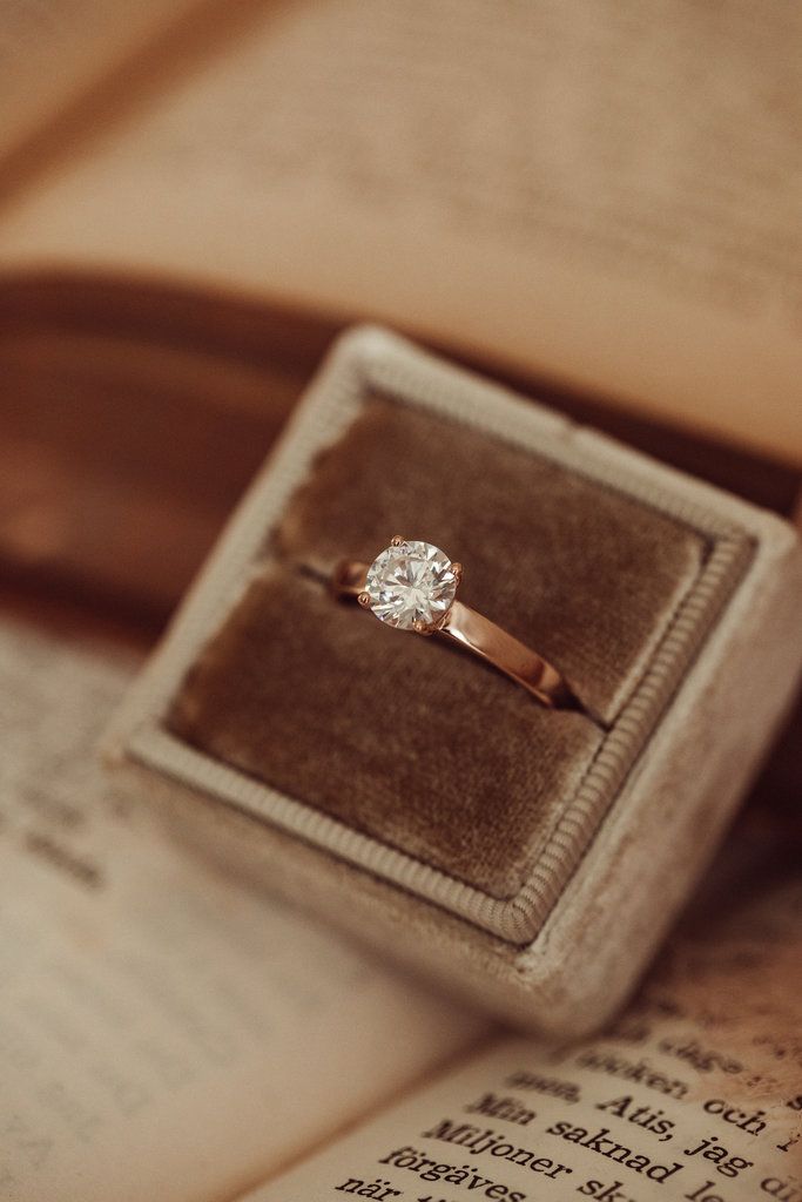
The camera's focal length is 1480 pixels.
What's the end-to-end length of the rose gold band, in meters?
=> 0.019 meters
What's the as-the-crow-flies distance from the gold ring setting @ column 439, row 612 to the rose gold band @ column 480, row 642, in meters?
=> 0.003 meters
What is the distance between the camera and the gold ring setting, in meters?
=> 0.100 meters
